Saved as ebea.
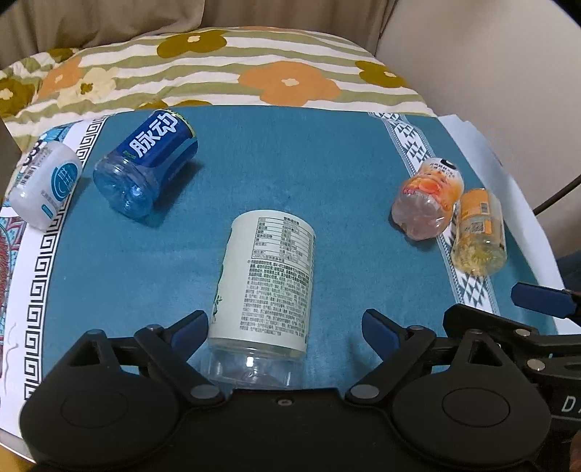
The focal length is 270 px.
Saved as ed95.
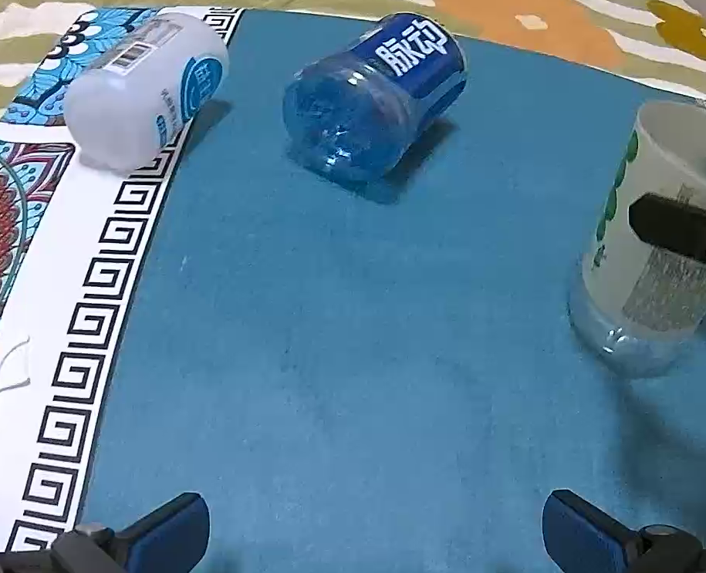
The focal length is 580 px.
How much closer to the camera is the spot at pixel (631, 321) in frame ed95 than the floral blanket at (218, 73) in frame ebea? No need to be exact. 17 in
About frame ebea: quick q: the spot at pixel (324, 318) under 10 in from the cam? Yes
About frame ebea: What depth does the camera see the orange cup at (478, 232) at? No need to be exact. 8 in
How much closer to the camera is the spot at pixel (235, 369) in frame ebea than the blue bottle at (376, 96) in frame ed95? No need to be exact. 5 in
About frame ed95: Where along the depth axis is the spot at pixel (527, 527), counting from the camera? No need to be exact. 8 in
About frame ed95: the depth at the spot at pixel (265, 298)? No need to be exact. 10 in
